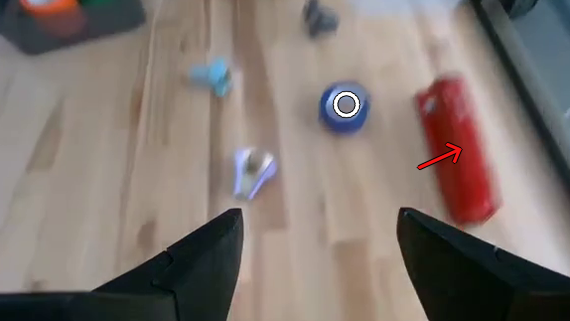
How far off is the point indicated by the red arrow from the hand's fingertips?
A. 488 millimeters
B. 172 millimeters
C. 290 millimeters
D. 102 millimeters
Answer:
C
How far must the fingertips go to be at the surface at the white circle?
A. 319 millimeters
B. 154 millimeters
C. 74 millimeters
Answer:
A
